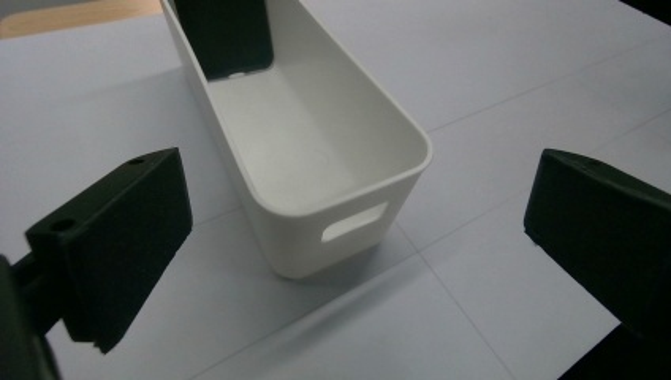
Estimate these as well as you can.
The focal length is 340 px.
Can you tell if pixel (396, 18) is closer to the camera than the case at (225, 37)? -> no
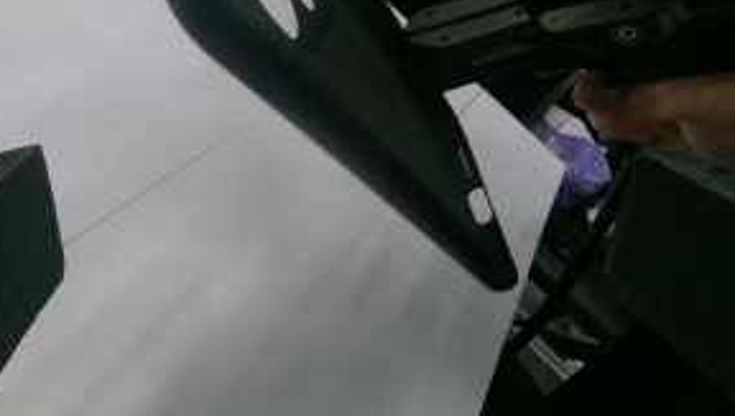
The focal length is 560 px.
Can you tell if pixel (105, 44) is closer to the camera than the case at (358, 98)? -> no
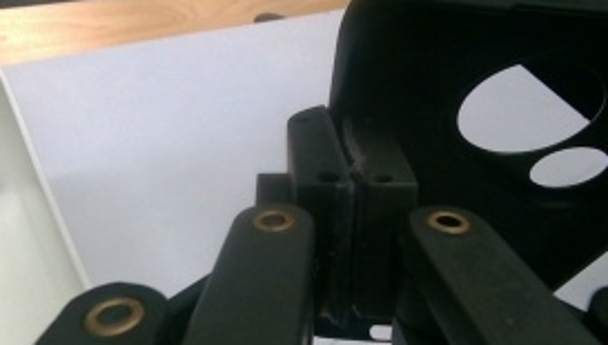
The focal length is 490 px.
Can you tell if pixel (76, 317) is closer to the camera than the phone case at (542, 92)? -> yes
